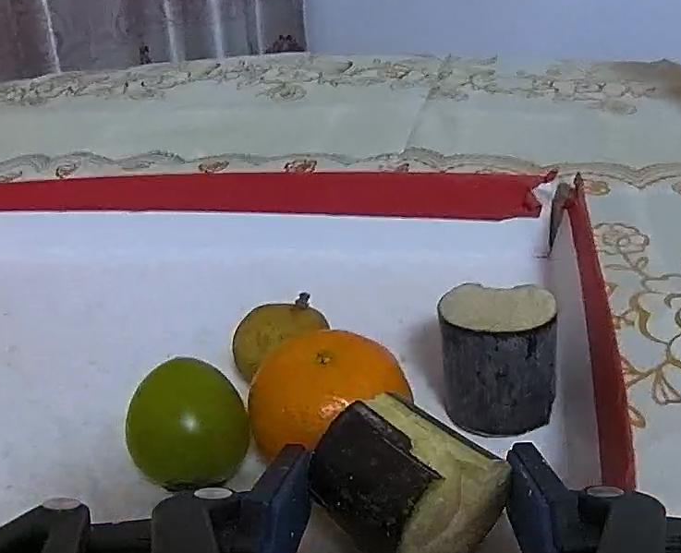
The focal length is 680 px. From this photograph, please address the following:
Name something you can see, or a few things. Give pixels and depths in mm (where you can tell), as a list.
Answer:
- small brownish fruit (276, 332)
- green round fruit (186, 420): 170 mm
- red tray (606, 328): 181 mm

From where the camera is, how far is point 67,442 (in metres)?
0.202

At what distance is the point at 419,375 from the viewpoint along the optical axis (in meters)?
0.217

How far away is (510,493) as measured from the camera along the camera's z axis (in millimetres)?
119

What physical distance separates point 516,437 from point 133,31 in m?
1.052

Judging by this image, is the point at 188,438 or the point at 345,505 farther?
the point at 188,438

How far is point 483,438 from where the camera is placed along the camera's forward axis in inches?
7.53

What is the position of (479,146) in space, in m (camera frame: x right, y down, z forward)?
(0.078, -0.075, 0.386)

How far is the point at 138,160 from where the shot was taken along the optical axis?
0.407 meters

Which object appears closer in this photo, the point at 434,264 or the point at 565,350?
the point at 565,350

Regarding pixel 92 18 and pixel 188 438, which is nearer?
pixel 188 438

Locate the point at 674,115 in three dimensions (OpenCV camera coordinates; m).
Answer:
(0.223, -0.111, 0.420)

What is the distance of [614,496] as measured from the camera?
3.52 inches

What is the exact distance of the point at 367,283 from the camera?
10.28 inches

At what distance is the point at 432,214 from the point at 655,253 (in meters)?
0.099

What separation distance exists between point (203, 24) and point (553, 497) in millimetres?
1220

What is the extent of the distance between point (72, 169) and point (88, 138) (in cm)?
5.6

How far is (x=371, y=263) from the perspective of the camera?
27.2 cm
